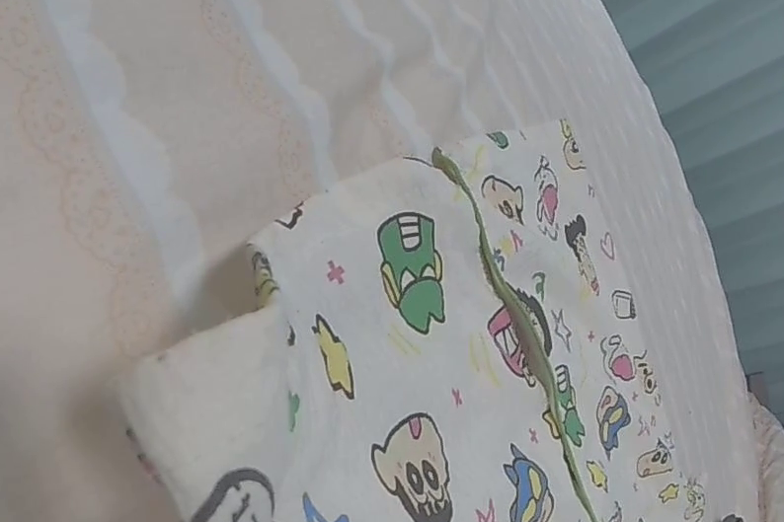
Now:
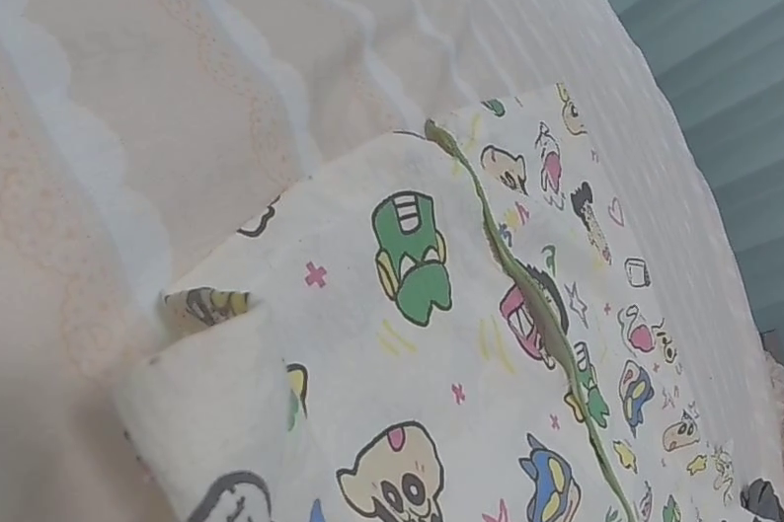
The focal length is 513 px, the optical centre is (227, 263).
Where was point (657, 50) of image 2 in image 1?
[666, 88]
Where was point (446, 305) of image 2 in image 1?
[441, 318]
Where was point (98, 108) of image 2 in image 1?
[147, 120]
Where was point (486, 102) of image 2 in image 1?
[491, 134]
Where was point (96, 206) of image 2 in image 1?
[143, 208]
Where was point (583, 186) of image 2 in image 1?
[577, 219]
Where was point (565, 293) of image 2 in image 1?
[551, 318]
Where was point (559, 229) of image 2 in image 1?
[550, 258]
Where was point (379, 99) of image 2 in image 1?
[393, 126]
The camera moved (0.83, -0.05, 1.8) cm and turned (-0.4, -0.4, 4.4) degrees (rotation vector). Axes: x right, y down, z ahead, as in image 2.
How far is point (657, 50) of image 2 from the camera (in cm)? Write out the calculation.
In image 1: (666, 88)
Lens distortion: too large to triangulate
Depth ≈ 109.6 cm
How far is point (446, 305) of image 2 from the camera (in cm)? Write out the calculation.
In image 1: (441, 318)
Lens distortion: too large to triangulate
Depth ≈ 17.9 cm
